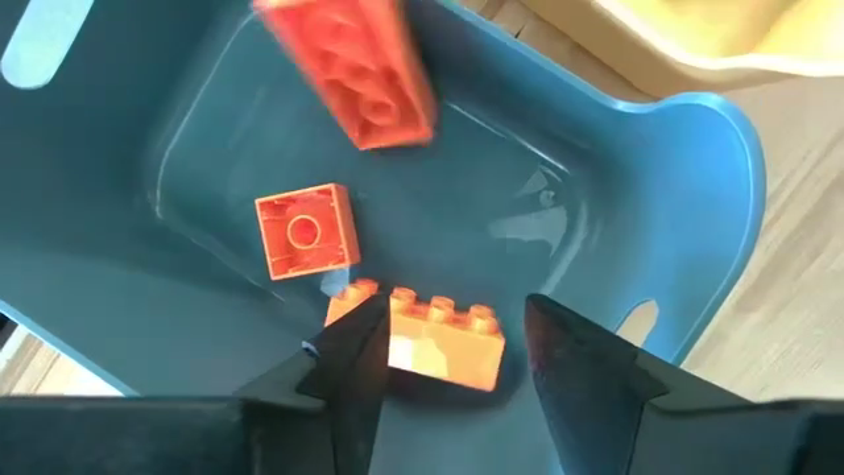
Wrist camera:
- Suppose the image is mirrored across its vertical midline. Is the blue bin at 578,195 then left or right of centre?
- Left
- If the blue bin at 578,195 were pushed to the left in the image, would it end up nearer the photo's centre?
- Yes
